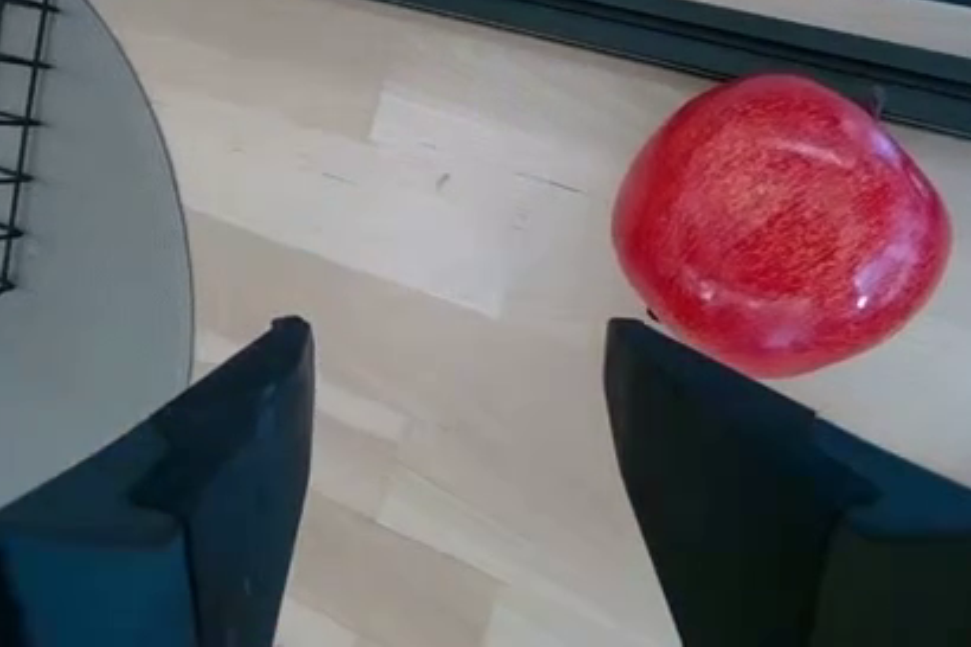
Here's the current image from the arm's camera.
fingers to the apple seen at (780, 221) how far roughly 11.1 centimeters
